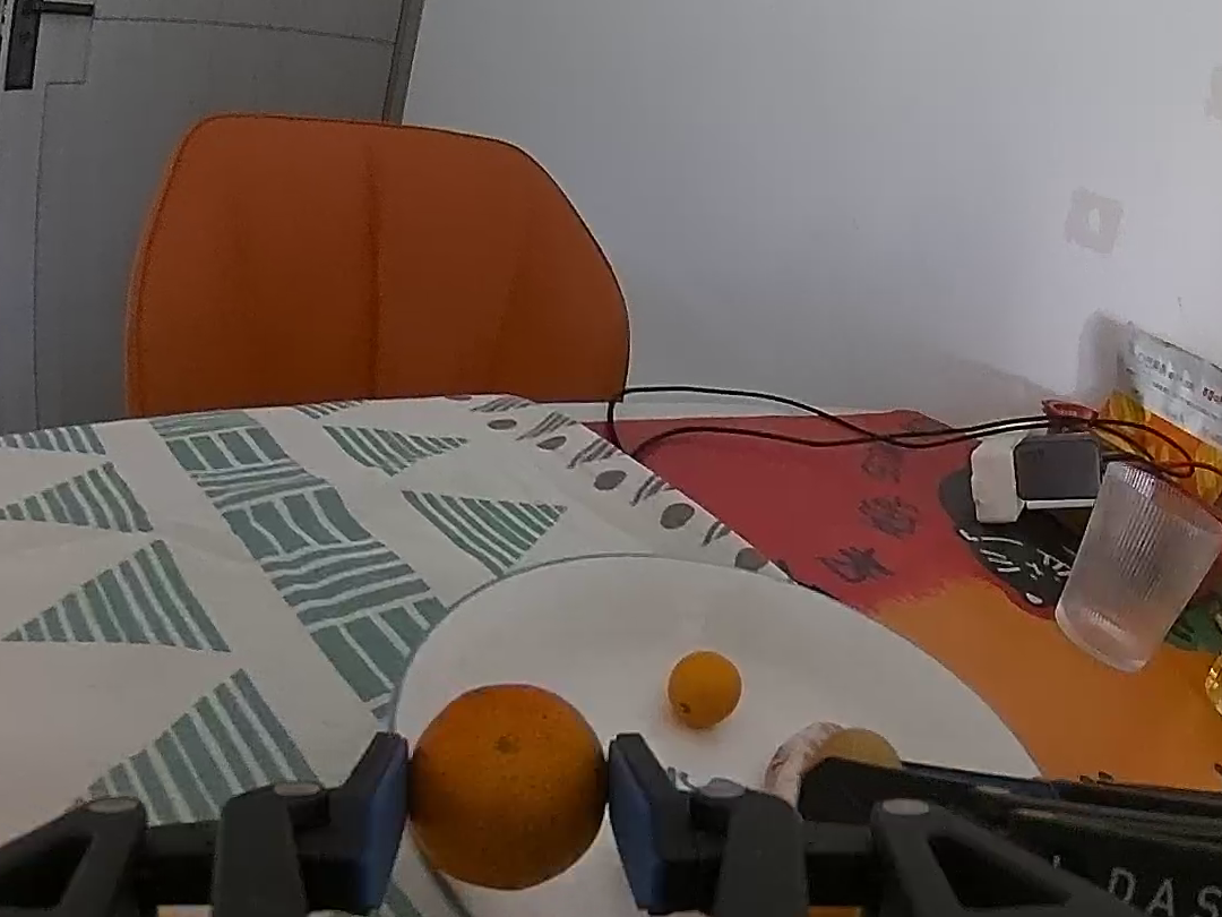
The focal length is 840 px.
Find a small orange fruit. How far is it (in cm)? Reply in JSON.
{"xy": [506, 776], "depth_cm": 12.7}
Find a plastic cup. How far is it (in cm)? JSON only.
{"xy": [1153, 540], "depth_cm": 36.2}
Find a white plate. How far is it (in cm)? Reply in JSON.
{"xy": [600, 633], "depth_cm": 28.2}
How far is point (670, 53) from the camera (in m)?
0.98
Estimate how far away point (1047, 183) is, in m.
0.63
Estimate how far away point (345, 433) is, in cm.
43.8
